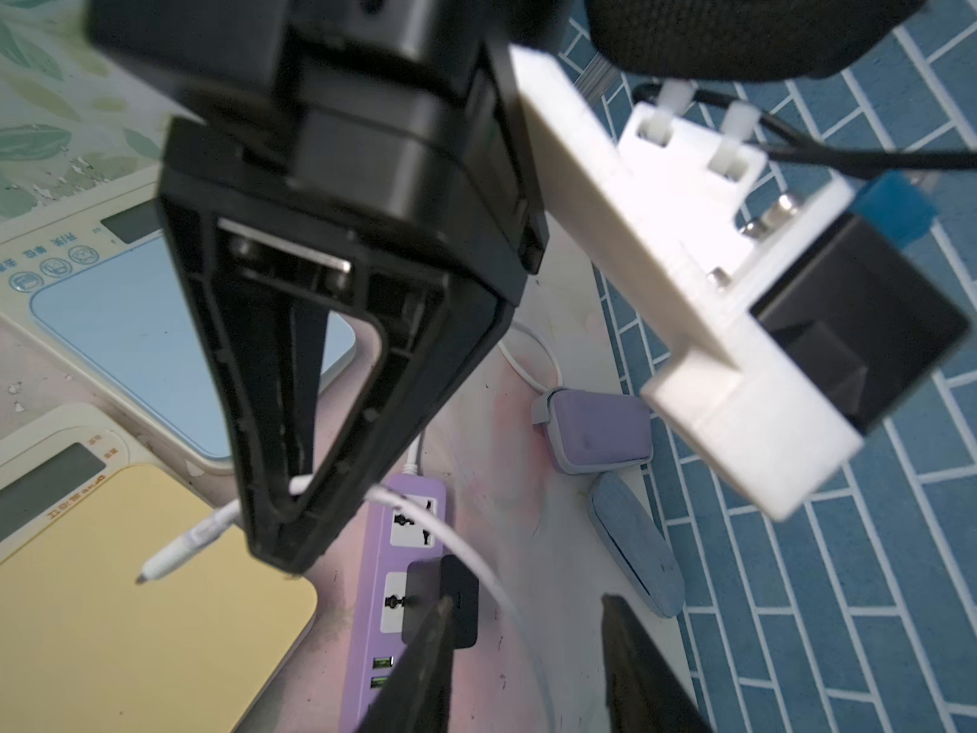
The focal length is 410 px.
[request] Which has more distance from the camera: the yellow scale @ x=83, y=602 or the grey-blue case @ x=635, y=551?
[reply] I'd go with the grey-blue case.
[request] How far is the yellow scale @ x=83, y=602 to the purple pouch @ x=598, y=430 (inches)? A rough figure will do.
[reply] It comes to 16 inches.
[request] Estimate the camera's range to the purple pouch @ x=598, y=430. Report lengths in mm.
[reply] Somewhere near 455 millimetres.
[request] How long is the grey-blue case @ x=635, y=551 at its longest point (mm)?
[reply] Probably 164 millimetres.
